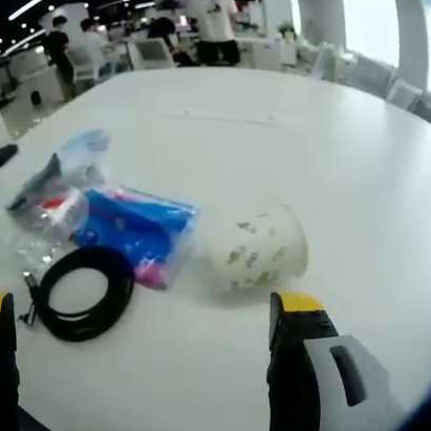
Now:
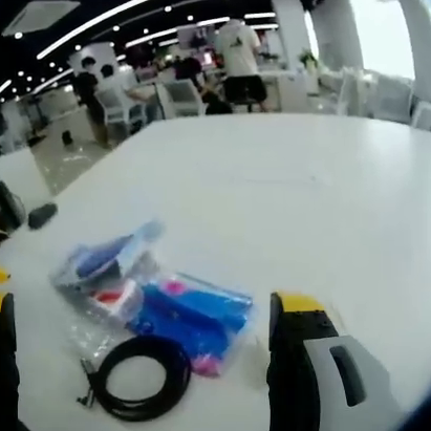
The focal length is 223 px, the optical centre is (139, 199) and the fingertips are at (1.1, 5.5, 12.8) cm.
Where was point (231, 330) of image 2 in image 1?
[174, 232]
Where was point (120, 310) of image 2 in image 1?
[64, 218]
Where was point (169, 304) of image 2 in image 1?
[113, 211]
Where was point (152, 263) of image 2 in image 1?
[97, 176]
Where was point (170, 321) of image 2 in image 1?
[114, 228]
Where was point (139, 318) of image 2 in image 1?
[84, 228]
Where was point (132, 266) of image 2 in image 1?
[76, 175]
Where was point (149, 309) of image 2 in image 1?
[93, 218]
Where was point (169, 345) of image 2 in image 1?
[112, 255]
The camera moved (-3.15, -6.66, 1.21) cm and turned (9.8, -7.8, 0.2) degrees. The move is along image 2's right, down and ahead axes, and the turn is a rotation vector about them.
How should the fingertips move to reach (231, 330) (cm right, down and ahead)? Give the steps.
Same point in image 1: (174, 232)
Lens distortion: too large to triangulate
Estimated depth ≈ 18.5 cm
Right of the camera ≈ 9.3 cm
Down from the camera ≈ 13.5 cm
Offset = (right, down, depth) - fingertips = (9.3, 13.5, 18.5) - (1.1, 5.5, 12.8) = (8.2, 8.0, 5.7) cm
Between the fingers? no
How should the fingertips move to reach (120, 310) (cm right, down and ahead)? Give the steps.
Same point in image 1: (64, 218)
Lens distortion: too large to triangulate
Estimated depth ≈ 23.5 cm
Right of the camera ≈ -2.3 cm
Down from the camera ≈ 13.0 cm
Offset = (right, down, depth) - fingertips = (-2.3, 13.0, 23.5) - (1.1, 5.5, 12.8) = (-3.4, 7.5, 10.7) cm
Between the fingers? no
